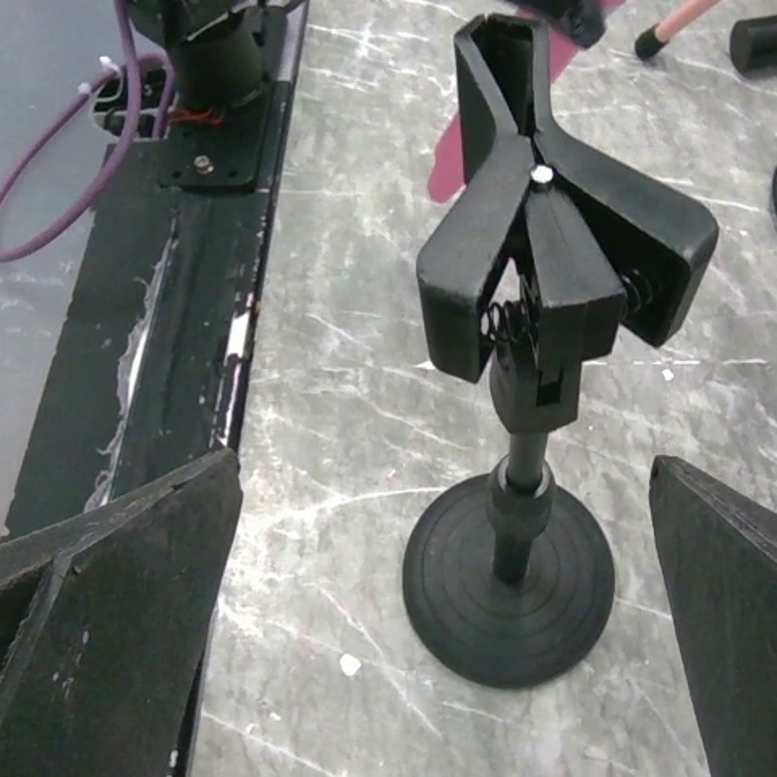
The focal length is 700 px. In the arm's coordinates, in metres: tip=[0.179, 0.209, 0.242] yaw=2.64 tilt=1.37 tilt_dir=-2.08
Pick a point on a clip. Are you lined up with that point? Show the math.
Clip: at (562, 267)
Spot straight below the gripper: (459, 639)
Offset right in the image ≈ 0.022 m
Offset up in the image ≈ 0.016 m
Image right, in the arm's axes = (cos(yaw), sin(yaw)) = (cos(2.64), sin(2.64)) = (-0.877, 0.481)
Image up, in the arm's axes = (-sin(yaw), cos(yaw)) = (-0.481, -0.877)
Move = offset right · image right + offset up · image up = 0.022 · (-0.877, 0.481) + 0.016 · (-0.481, -0.877) = (-0.027, -0.003) m
Target = tip + move = (0.179, 0.209) + (-0.027, -0.003) = (0.152, 0.206) m
Distance to move = √((-0.027)² + (-0.003)²) = 0.027 m
Lined up (within 0.02 m)? 0.027 ≥ 0.02, so no
